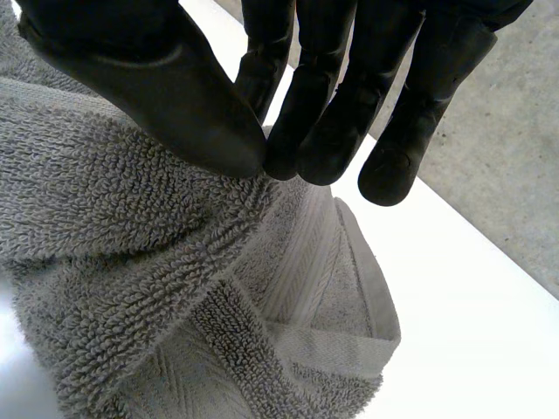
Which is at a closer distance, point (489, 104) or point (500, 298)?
point (500, 298)

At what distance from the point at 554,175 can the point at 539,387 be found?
1.055ft

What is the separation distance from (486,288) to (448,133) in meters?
0.264

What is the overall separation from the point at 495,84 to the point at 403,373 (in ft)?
1.523

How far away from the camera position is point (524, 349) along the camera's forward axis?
1.137 ft

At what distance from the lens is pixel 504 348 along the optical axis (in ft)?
1.068

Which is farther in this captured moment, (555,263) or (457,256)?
(555,263)

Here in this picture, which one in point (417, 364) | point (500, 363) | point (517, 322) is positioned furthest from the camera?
point (517, 322)

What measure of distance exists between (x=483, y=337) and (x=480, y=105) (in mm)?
361

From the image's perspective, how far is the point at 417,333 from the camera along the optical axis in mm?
270

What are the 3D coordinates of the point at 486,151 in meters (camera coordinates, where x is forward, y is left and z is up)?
(0.531, -0.327, 0.086)

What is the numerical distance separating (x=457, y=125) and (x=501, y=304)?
28.5 centimetres

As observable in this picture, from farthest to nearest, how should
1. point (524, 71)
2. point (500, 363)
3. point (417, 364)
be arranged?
point (524, 71), point (500, 363), point (417, 364)

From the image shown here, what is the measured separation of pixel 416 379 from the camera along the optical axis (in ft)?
0.773

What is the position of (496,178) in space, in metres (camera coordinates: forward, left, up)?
(0.533, -0.344, 0.044)

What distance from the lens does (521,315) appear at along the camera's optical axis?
0.404 m

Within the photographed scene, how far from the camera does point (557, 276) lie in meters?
0.524

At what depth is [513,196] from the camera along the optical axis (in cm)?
52.8

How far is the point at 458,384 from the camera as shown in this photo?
25.5cm

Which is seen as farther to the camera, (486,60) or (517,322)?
(486,60)

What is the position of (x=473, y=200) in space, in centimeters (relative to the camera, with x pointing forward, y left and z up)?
(55.8, -32.2, 1.0)

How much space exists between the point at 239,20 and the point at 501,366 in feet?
2.339

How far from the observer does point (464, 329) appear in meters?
0.312
